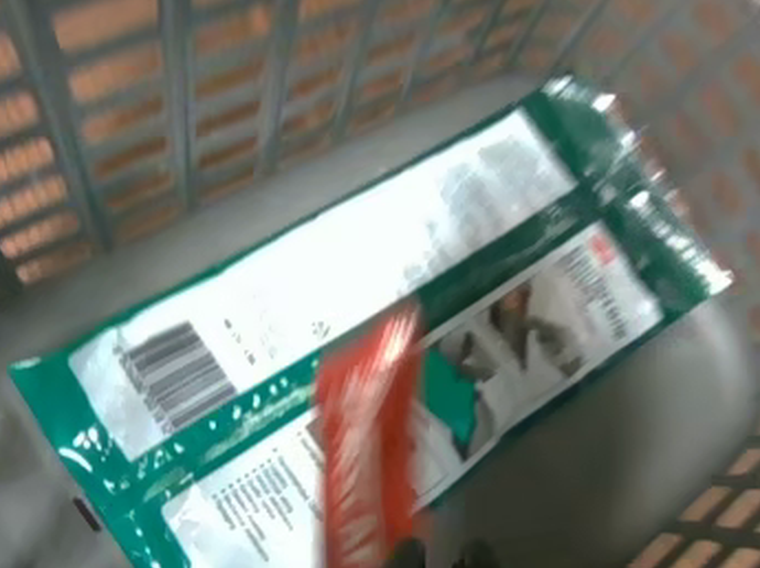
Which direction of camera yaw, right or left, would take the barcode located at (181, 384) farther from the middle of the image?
right
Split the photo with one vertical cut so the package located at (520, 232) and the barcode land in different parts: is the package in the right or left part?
right
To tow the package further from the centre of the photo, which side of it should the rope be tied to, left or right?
right
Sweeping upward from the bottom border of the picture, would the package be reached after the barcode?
yes
